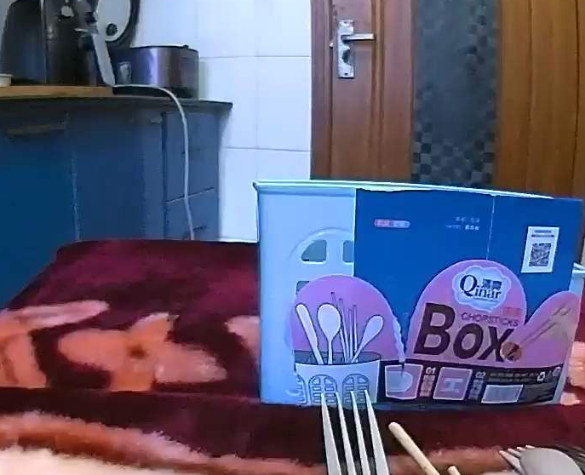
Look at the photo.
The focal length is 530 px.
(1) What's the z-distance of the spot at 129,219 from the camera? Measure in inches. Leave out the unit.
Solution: 45.0
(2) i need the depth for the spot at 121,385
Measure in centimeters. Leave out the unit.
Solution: 28.8
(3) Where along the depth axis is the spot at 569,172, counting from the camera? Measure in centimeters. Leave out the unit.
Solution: 142.5
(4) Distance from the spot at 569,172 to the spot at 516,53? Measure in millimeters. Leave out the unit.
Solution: 374
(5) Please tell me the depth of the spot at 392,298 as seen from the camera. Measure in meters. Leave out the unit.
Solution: 0.241
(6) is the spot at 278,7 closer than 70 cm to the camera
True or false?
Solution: false
